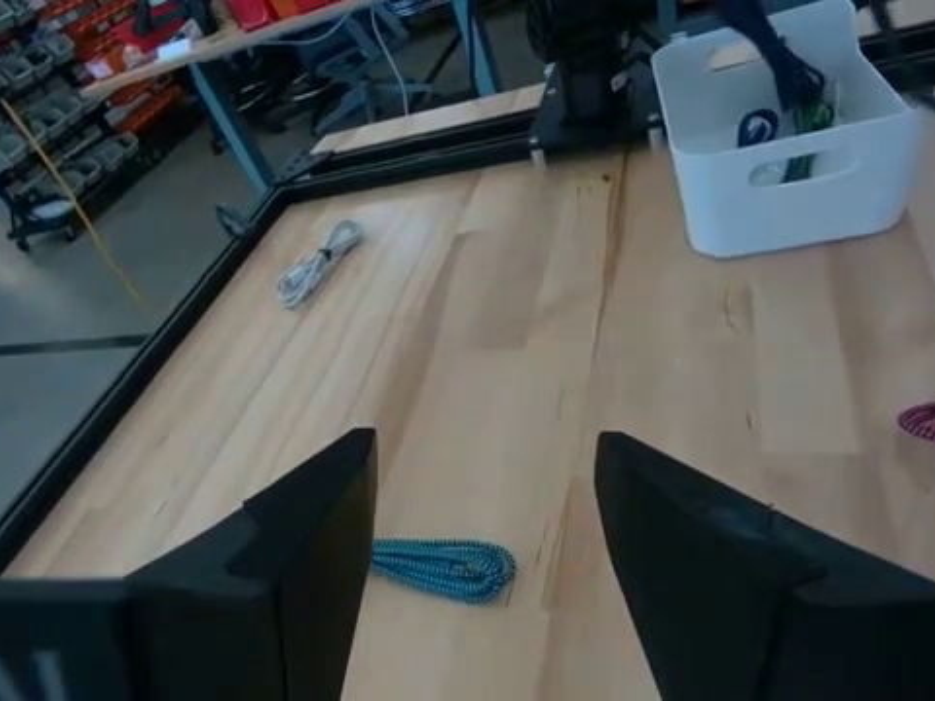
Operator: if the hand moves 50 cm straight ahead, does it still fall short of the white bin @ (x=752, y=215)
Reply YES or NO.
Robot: NO
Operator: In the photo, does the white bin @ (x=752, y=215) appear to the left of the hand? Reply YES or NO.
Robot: NO
